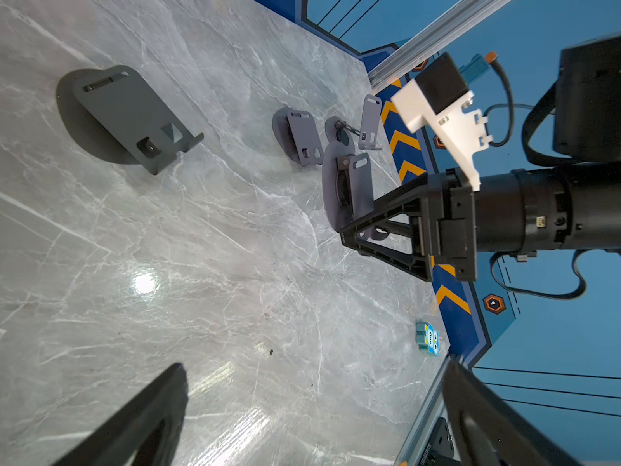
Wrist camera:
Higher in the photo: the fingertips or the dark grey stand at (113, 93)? the dark grey stand at (113, 93)
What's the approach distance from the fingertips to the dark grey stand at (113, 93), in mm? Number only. 176
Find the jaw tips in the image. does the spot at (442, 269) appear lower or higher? higher
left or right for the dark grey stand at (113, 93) left
